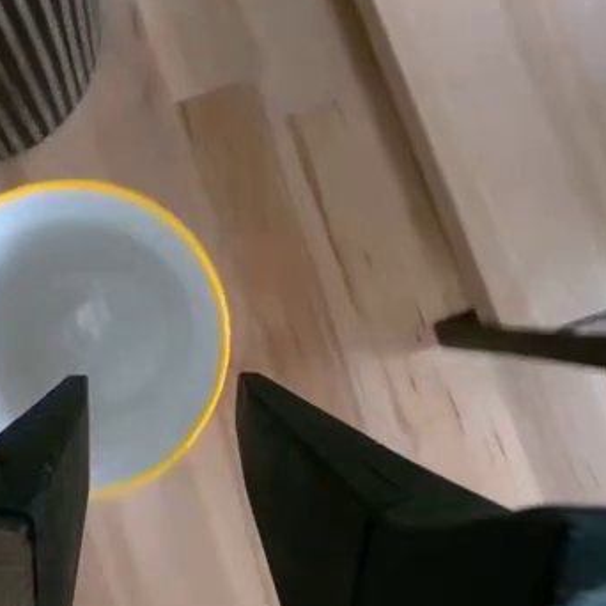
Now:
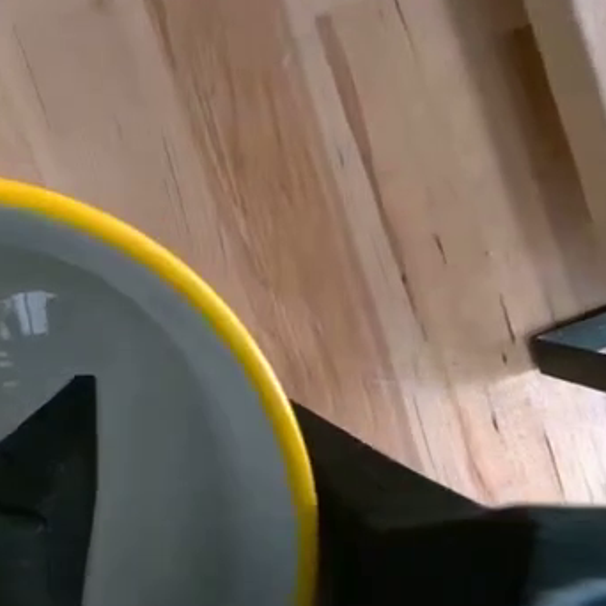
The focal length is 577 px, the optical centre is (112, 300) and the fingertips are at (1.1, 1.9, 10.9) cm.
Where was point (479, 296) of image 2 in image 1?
[397, 294]
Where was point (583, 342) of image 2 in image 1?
[466, 324]
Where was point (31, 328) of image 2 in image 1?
[98, 304]
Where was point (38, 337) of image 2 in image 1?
[102, 310]
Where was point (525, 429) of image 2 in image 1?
[435, 387]
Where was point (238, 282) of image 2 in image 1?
[233, 279]
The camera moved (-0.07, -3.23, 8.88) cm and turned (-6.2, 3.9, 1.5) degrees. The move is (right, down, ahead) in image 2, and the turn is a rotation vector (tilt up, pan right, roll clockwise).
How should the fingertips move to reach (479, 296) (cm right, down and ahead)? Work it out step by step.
In image 1: (397, 294)
Lens distortion: small
Corrected for the turn = (397, 294) rotated by (6.2, -3.9, -1.5) degrees = (351, 226)
Parallax in x = 351 - 479 = -128 px
Pixels from centre = 351 - 112 = 239 px
Depth = (focal length * move right - pixels from centre * move ahead) / parallax = (577 * (-0.07) - 239 * 8.88) / (-128) = (-40.39 - 2122.32) / (-128) = -2162.71 / (-128) = 16.9 cm
Right of the camera = (x - centre x) * depth / focal length = (479 - 112) * 16.9 / 577 = 10.7 cm
Down from the camera = (y - centre y) * depth / focal length = (296 - 300) * 16.9 / 577 = -0.1 cm
Offset = (right, down, depth) - fingertips = (10.7, -0.1, 16.9) - (1.1, 1.9, 10.9) = (9.6, -2.0, 6.0) cm
Between the fingers? no
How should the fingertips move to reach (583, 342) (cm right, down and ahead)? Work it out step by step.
In image 1: (466, 324)
Lens distortion: small
Corrected for the turn = (466, 324) rotated by (6.2, -3.9, -1.5) degrees = (414, 253)
Parallax in x = 414 - 583 = -169 px
Pixels from centre = 414 - 112 = 302 px
Depth = (focal length * move right - pixels from centre * move ahead) / parallax = (577 * (-0.07) - 302 * 8.88) / (-169) = (-40.39 - 2681.76) / (-169) = -2722.15 / (-169) = 16.1 cm
Right of the camera ~ 13.3 cm
Down from the camera ~ 1.2 cm
Offset = (right, down, depth) - fingertips = (13.3, 1.2, 16.1) - (1.1, 1.9, 10.9) = (12.2, -0.7, 5.2) cm
Between the fingers? no
